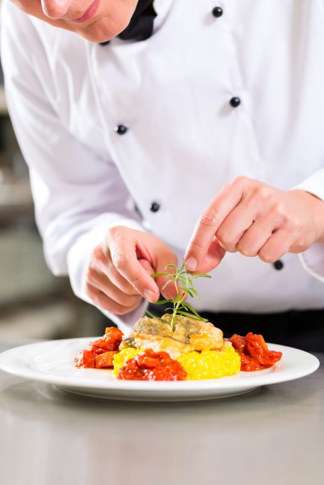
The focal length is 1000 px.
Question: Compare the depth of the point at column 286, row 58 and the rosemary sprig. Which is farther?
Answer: point at column 286, row 58

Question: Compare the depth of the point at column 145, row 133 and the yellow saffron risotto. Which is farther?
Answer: point at column 145, row 133

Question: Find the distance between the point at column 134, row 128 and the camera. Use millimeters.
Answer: 1164

